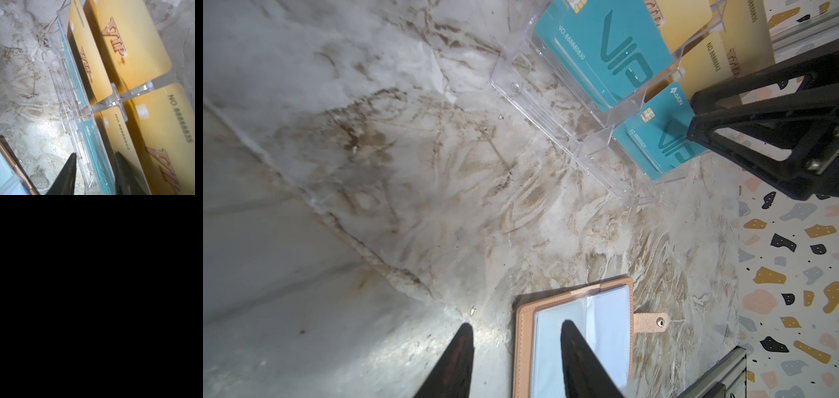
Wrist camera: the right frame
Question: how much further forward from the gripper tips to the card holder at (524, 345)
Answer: approx. 4.1 centimeters

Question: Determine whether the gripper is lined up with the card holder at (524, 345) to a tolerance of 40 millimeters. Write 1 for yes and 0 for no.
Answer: 0

